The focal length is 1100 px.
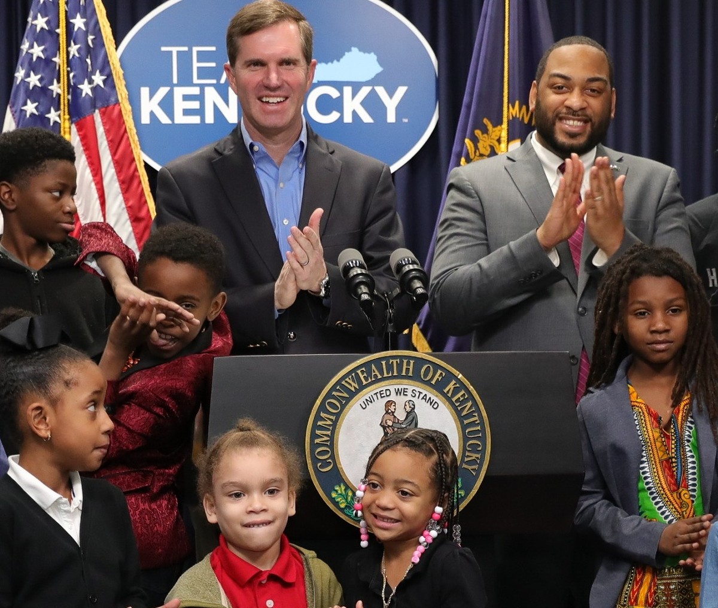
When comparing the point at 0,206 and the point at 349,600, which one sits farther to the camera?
the point at 0,206

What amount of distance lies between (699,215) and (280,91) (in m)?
1.75

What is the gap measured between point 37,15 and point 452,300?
2891 mm

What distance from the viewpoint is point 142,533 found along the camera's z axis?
2.82m

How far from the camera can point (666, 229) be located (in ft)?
12.1

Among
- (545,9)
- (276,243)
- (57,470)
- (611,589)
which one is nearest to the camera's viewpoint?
(57,470)

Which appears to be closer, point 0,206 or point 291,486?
point 291,486

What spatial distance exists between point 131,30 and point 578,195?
283cm

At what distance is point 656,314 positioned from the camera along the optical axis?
10.3 ft

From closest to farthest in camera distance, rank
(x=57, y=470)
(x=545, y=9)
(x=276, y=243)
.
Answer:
(x=57, y=470)
(x=276, y=243)
(x=545, y=9)

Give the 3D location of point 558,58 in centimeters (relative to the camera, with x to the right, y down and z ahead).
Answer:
(71, -87, 388)

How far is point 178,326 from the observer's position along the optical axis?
296 cm

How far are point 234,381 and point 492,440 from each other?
64 centimetres

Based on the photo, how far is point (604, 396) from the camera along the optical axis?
3.13m

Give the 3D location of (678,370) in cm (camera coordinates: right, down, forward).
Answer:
(92, 19, 315)

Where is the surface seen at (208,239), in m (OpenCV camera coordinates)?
(-0.44, -0.19, 3.19)

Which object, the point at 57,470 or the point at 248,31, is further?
the point at 248,31

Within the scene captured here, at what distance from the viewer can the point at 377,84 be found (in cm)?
544

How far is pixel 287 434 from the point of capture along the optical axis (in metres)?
2.62

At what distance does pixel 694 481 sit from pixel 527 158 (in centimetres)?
137

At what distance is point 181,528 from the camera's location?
2.92 m

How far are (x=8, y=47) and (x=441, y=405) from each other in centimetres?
381

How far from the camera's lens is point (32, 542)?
93.9 inches
